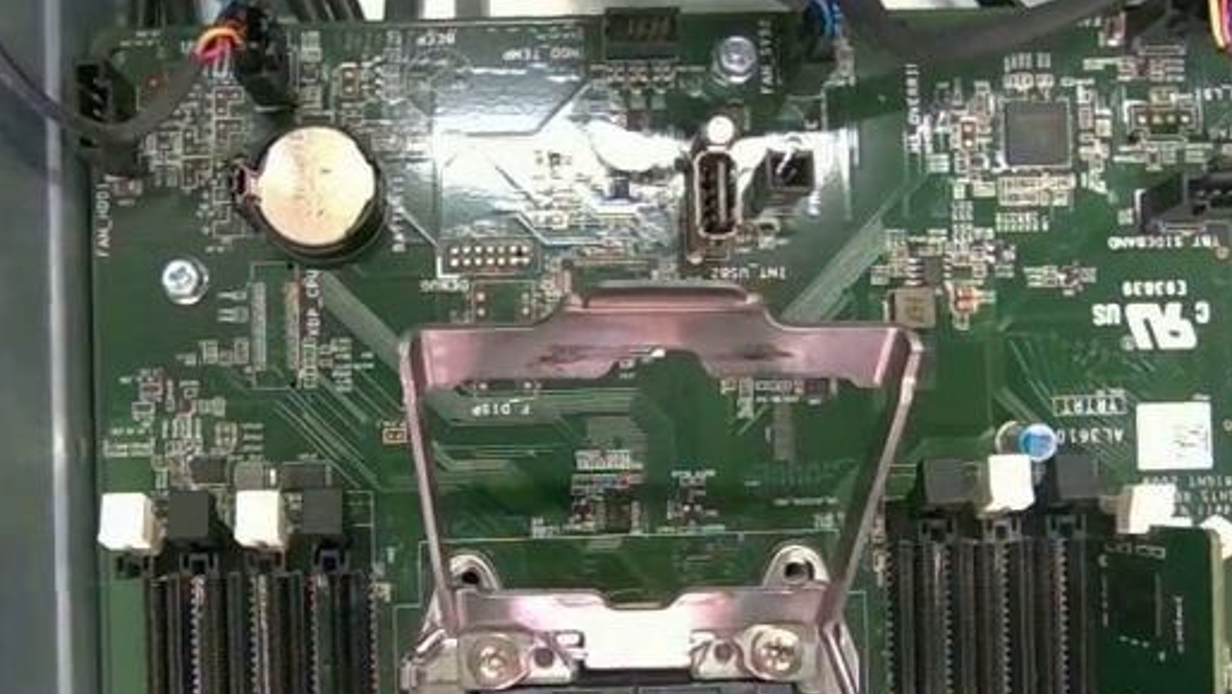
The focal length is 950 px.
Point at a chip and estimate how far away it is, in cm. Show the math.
Pixel: (1034, 139)
Opposite edges: (1003, 134), (1070, 134)
Size in the image = 1070 − 1003 = 67 px
True size ≈ 1.2 cm
Depth = focal length × true size ÷ size in the image = 950 × 1.2 ÷ 67 = 17.0 cm
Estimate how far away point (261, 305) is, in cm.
16.1
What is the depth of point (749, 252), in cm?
16.3
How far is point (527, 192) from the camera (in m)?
0.162
